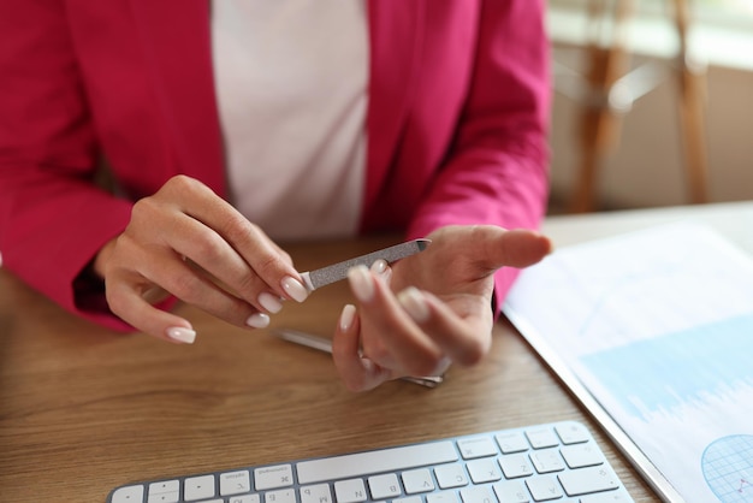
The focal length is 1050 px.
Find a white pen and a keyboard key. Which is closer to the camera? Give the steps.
White pen: pixel (327, 348), depth ≈ 70.5 cm
Keyboard key: pixel (375, 461), depth ≈ 61.8 cm
Depths: 61.8 < 70.5
Closer: keyboard key
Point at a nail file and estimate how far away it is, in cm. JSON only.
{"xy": [363, 260], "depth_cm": 62.2}
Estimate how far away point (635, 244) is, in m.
0.836
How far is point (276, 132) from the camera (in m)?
0.840
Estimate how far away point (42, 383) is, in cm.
67.5
